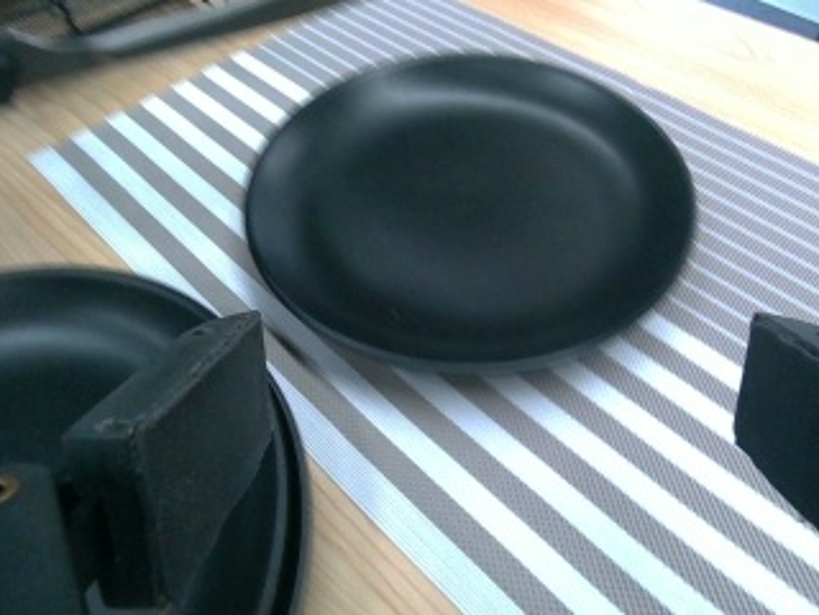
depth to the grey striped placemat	21.4 centimeters.
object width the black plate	20.6 centimeters.
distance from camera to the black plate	28.5 centimeters.
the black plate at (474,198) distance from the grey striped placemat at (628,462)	14.7 centimeters.
